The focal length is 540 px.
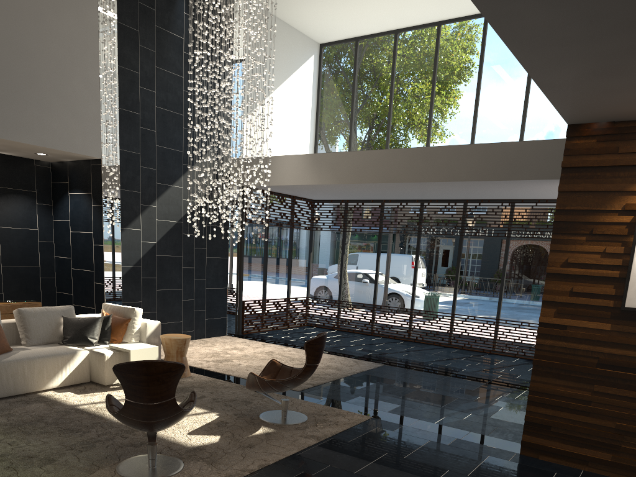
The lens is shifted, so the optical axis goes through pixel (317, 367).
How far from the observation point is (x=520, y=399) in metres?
6.84

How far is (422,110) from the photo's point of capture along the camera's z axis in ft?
33.5

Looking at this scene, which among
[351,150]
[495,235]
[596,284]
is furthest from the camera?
[351,150]

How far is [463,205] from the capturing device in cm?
997

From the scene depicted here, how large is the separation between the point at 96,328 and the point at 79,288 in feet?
7.45

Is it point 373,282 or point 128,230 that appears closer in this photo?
point 128,230

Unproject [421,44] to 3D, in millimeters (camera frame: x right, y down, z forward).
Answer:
(1943, -6063, 10061)

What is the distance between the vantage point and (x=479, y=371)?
847 centimetres

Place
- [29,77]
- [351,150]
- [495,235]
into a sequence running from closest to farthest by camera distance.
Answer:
[29,77] → [495,235] → [351,150]

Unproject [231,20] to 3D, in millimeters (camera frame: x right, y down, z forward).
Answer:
(-1220, -4911, 7593)

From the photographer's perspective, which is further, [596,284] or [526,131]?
[526,131]

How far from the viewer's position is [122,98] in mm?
7708

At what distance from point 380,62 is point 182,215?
5.18 m

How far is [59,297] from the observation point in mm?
8668

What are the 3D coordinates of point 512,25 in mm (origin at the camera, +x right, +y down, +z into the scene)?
(932, -1633, 2562)

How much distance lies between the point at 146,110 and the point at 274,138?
10.0ft

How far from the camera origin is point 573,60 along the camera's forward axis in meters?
2.95

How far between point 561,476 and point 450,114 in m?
7.88

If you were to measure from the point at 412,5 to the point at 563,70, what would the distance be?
764 cm

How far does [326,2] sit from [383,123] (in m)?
2.32

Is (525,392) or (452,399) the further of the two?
(525,392)

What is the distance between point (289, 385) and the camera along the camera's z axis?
521 centimetres

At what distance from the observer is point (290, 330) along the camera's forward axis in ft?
37.8
